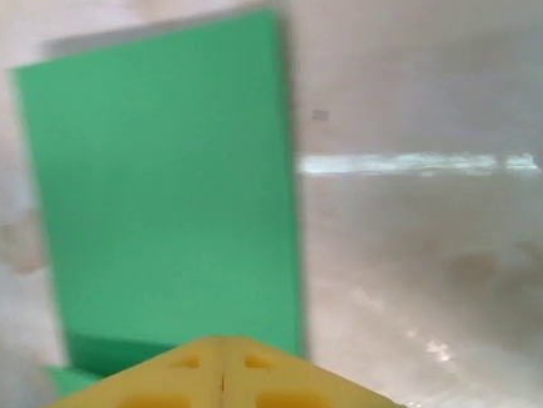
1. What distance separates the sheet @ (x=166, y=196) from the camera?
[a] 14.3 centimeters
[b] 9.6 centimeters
[a]
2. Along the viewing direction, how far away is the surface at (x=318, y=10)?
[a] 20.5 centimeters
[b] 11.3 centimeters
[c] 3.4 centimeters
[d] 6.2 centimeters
[b]
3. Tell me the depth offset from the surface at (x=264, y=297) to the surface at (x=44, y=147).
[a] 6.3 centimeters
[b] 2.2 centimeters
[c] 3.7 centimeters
[c]
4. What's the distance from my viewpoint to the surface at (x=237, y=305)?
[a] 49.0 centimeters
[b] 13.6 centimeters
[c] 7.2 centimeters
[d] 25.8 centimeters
[b]
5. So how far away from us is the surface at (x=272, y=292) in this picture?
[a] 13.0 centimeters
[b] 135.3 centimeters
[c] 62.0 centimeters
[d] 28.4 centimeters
[a]
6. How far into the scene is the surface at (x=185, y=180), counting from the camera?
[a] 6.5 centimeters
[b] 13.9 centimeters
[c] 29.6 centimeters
[b]
